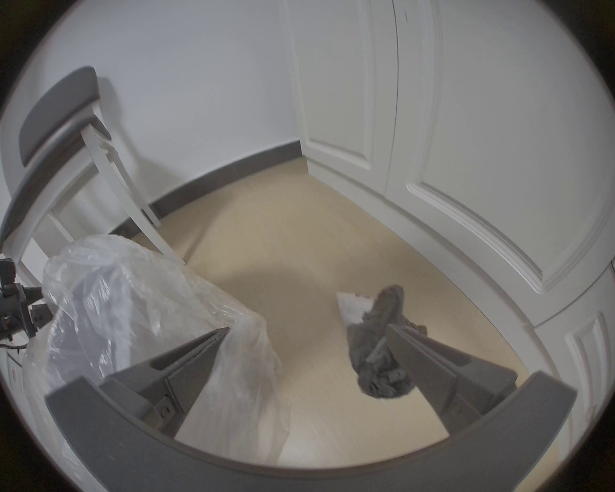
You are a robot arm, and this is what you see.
depth at the spot at pixel (359, 224) (mm):
429
the spot at pixel (234, 214) camera distance (mm):
531
the spot at pixel (303, 197)/the spot at pixel (332, 313) farther from lens:
spot at pixel (303, 197)
the spot at pixel (172, 238) range from camera (mm):
497
the spot at pixel (414, 296) distance from viewpoint (mm):
285
distance from camera to the spot at pixel (240, 125) (mm):
570
straight-line distance the spot at pixel (332, 313) to the spot at pixel (359, 224) (mm):
246
